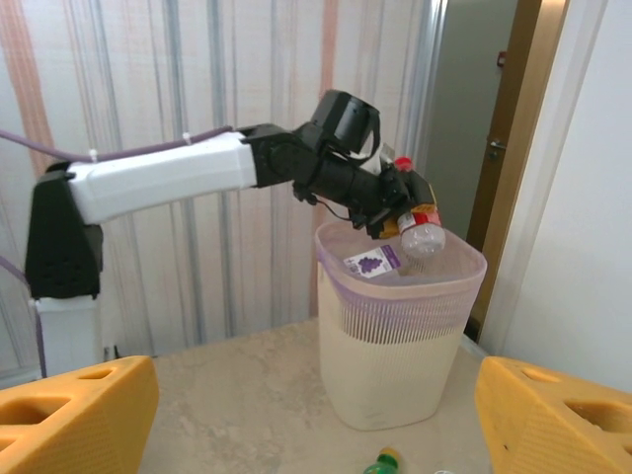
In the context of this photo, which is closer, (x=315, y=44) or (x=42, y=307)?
(x=42, y=307)

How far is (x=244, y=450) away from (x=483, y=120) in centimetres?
234.3

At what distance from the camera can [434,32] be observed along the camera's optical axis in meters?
0.836

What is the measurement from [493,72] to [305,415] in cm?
231.0

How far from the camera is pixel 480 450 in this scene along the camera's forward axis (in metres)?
0.633

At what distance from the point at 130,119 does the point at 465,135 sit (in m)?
2.281

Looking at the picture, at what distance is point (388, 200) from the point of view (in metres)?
0.509

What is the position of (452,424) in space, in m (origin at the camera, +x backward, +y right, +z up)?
(-0.680, 0.245, -0.334)

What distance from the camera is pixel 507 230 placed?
2.781ft

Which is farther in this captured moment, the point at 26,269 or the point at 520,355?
the point at 520,355

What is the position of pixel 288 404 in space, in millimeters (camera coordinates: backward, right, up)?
(-707, -45, -310)

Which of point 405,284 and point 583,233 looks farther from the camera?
point 583,233

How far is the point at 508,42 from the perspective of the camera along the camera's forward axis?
2.179 meters

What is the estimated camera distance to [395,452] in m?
0.602

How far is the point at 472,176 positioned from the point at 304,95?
198.3 centimetres

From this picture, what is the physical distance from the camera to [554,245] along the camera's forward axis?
0.757 m

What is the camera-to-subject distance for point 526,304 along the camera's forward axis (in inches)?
32.72

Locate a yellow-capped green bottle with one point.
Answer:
[383, 461]
